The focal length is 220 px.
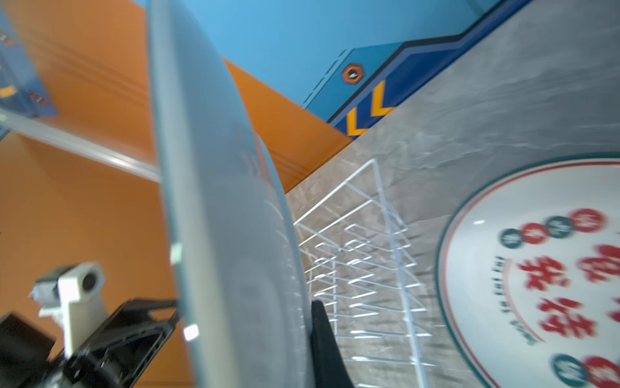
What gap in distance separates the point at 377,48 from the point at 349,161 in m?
0.231

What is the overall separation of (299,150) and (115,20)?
47.6 cm

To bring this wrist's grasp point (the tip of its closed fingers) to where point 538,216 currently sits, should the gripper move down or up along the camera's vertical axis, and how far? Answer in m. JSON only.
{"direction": "up", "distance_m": 0.026}

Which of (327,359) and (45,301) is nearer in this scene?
(327,359)

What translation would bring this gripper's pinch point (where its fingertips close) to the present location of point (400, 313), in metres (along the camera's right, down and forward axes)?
(0.139, 0.114, 0.210)

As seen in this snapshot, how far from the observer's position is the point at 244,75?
0.486 metres

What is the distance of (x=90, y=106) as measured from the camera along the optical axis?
634mm

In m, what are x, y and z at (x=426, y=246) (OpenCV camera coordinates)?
(0.174, 0.077, 0.305)

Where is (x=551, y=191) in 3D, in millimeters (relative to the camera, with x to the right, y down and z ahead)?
(220, 3, 192)

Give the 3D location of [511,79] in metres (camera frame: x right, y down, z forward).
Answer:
(0.274, -0.132, 0.284)

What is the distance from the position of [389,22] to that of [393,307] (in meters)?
0.426

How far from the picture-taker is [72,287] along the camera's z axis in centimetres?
23.5

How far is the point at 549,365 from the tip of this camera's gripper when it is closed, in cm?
21.6

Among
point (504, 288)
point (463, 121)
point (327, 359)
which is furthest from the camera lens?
point (463, 121)

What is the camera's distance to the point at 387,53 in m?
0.406

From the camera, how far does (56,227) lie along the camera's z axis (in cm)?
68.5

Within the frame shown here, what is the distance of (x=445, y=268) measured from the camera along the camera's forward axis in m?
0.235

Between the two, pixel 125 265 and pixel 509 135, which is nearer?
pixel 509 135

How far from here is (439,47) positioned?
38.3 centimetres

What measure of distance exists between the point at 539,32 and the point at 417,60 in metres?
0.162

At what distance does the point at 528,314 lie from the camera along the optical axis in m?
0.183

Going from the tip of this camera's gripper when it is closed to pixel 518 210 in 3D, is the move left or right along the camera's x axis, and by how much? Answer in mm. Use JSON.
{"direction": "right", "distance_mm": 208}

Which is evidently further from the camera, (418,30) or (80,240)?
(80,240)

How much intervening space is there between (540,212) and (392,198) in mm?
198

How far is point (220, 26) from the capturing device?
40.6 centimetres

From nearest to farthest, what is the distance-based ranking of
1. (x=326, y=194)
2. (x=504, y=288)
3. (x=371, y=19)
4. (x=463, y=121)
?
(x=504, y=288) < (x=463, y=121) < (x=371, y=19) < (x=326, y=194)

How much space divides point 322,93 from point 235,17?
213 millimetres
